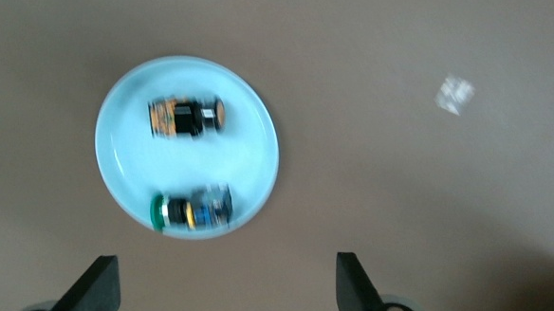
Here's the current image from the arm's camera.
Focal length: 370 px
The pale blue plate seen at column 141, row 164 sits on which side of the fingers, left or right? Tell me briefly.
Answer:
Left, judging by the image.
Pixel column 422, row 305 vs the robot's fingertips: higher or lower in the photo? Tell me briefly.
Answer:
Pixel column 422, row 305 is lower in the photo.
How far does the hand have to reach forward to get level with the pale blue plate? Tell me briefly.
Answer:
224 mm forward.
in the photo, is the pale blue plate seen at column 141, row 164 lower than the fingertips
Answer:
No.
